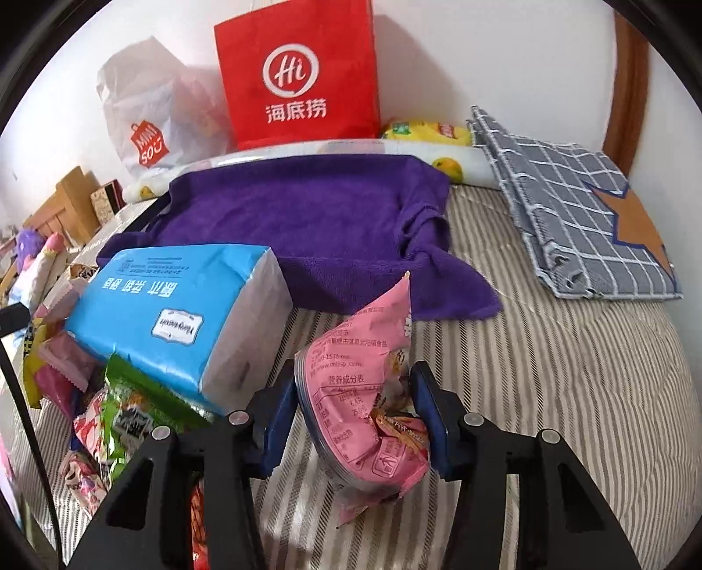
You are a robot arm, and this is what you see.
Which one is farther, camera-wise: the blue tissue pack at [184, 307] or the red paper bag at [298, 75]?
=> the red paper bag
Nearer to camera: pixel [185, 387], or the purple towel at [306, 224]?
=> pixel [185, 387]
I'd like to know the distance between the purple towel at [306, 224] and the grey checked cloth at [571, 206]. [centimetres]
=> approximately 28.4 centimetres
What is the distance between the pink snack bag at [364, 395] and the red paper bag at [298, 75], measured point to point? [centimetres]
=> approximately 38.6 centimetres
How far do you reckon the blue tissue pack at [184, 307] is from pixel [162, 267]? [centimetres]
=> approximately 4.5 centimetres
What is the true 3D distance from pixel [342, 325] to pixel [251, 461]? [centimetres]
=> approximately 5.8 centimetres
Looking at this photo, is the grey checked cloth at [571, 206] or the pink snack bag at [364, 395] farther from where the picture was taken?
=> the grey checked cloth
